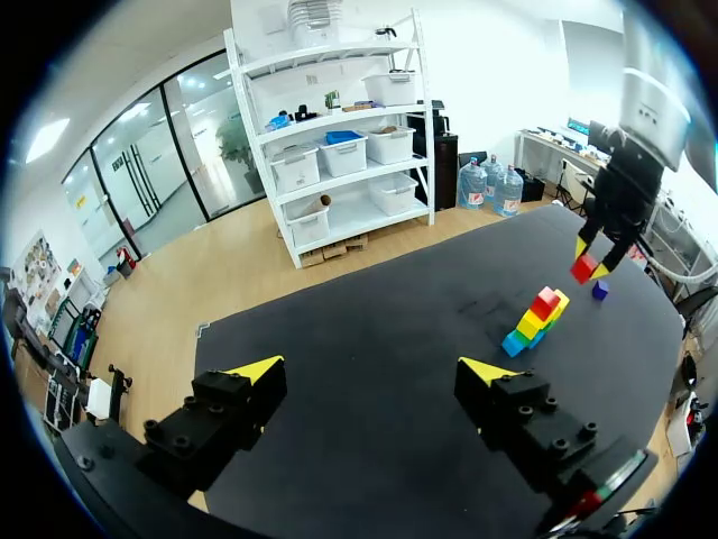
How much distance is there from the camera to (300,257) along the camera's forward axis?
1.662 m

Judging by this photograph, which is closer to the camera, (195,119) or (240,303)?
(240,303)

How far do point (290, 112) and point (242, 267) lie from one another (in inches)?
50.05

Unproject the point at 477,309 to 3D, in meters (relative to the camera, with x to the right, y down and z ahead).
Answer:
(0.193, 0.062, 0.389)

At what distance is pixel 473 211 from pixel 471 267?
1.763 meters

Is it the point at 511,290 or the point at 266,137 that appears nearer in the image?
the point at 511,290

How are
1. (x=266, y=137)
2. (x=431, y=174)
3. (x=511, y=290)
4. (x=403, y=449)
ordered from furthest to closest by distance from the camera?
(x=431, y=174) > (x=266, y=137) > (x=511, y=290) > (x=403, y=449)

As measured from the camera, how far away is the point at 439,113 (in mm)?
1586

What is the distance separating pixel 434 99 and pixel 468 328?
6.741 feet

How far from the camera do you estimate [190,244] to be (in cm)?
221.0

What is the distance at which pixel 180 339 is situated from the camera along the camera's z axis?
4.028 feet

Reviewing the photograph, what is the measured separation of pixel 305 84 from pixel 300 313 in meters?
1.682

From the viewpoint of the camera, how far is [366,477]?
8.52 inches

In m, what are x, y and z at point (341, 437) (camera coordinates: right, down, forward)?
(-0.038, 0.219, 0.262)

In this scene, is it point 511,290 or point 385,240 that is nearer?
point 511,290

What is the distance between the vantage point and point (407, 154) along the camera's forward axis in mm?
1450

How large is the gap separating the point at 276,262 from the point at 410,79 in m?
1.612

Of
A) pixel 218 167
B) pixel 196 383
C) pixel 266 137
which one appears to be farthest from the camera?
pixel 218 167

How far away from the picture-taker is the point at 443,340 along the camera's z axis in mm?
355

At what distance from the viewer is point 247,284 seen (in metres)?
1.588

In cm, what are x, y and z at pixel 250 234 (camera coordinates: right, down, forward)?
(-118.6, -40.3, 212.6)

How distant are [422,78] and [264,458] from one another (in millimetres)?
1778

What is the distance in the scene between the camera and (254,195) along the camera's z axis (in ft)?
8.881
